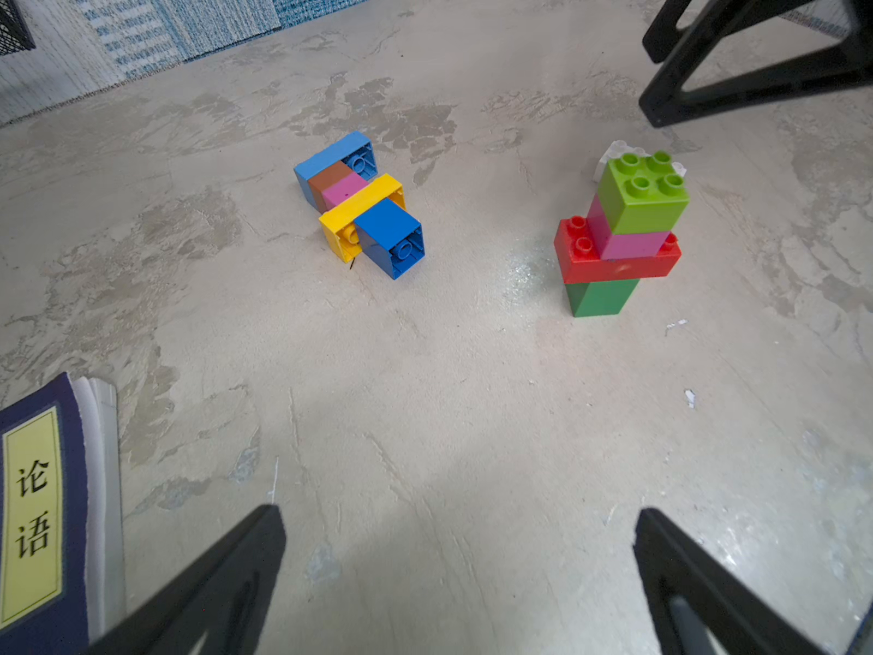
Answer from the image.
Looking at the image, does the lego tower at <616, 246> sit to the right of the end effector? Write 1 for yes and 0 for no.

1

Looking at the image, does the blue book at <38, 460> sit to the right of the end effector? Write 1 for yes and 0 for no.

0

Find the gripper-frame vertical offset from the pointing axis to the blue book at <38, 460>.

It's 6.1 cm down in the gripper's frame.

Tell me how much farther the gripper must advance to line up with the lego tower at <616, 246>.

The lego tower at <616, 246>: 12.3 cm.

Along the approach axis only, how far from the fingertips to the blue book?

Something like 7.6 cm.

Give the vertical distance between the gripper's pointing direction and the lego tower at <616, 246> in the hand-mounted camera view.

The lego tower at <616, 246> is 3.2 cm up.

